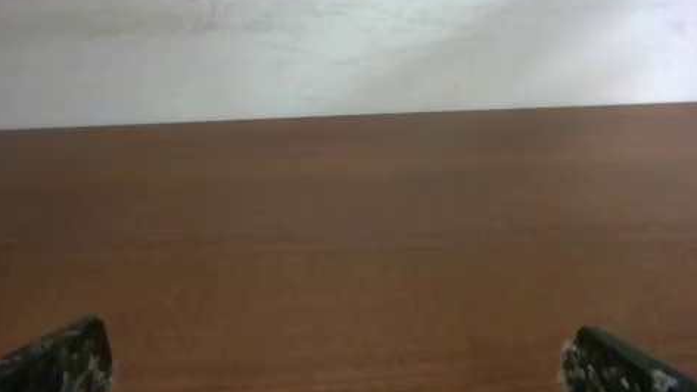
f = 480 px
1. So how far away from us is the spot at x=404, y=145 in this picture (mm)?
The range from the camera to the spot at x=404, y=145 is 549 mm.
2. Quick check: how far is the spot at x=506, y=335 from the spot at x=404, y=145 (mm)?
Straight-line distance, the spot at x=506, y=335 to the spot at x=404, y=145: 282 mm.
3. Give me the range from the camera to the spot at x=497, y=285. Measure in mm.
The spot at x=497, y=285 has a depth from the camera of 352 mm.
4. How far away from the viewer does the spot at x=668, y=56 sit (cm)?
The spot at x=668, y=56 sits 58.9 cm from the camera.
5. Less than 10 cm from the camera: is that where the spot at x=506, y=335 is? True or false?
False.
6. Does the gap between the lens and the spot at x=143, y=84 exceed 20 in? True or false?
True.
